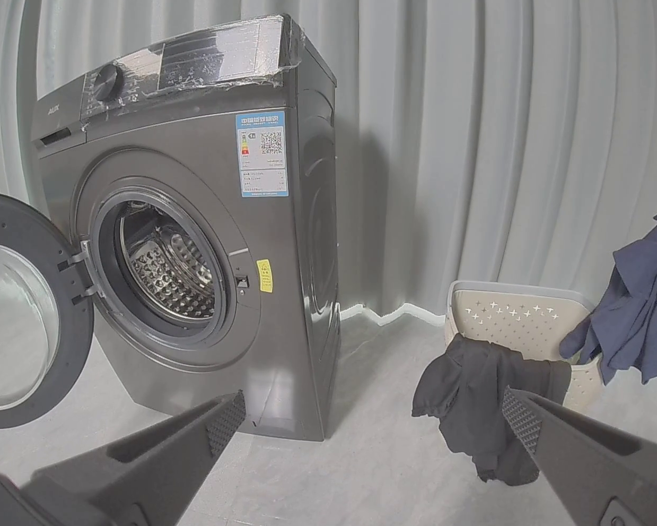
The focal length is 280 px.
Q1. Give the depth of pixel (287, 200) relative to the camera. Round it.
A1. Roughly 0.37 m.

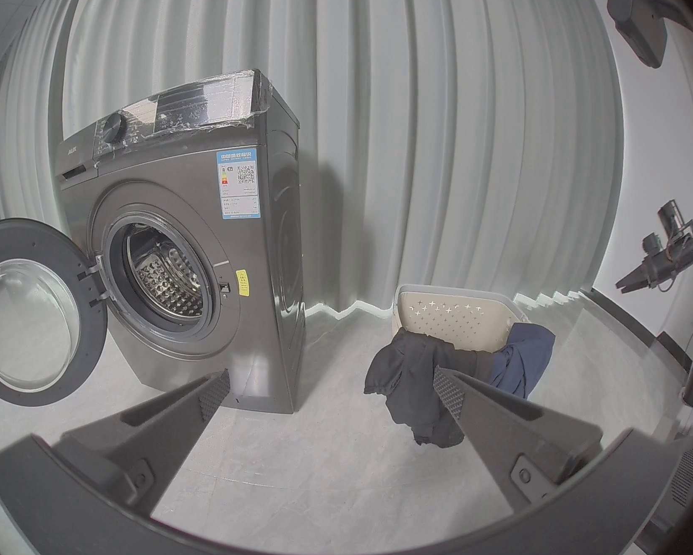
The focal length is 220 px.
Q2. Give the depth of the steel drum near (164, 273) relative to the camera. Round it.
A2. Roughly 0.64 m.

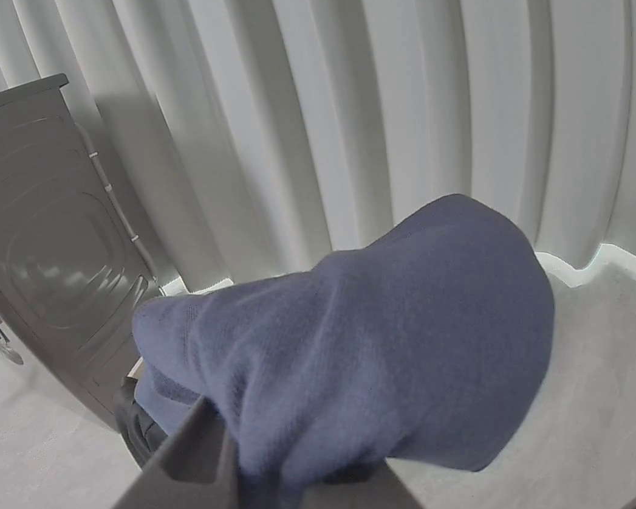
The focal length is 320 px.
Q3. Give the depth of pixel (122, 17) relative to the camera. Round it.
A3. Roughly 0.55 m.

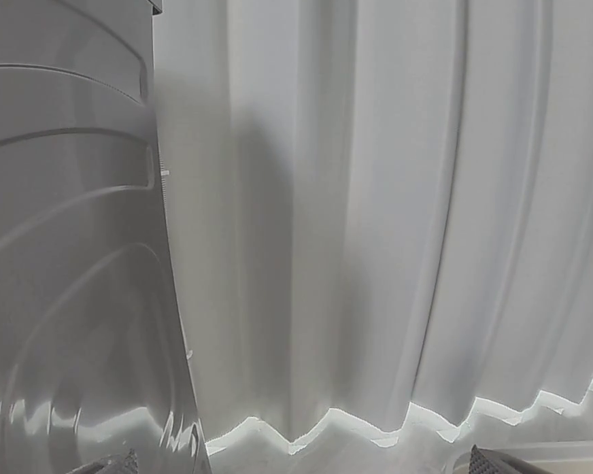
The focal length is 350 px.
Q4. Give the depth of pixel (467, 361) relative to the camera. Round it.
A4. Roughly 0.71 m.

